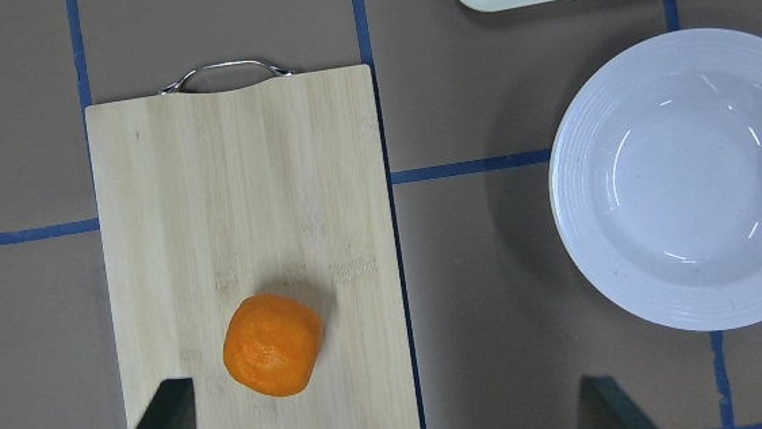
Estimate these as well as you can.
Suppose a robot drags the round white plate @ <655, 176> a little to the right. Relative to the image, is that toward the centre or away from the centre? Away from the centre.
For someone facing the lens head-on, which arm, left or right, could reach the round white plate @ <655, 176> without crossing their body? Left.
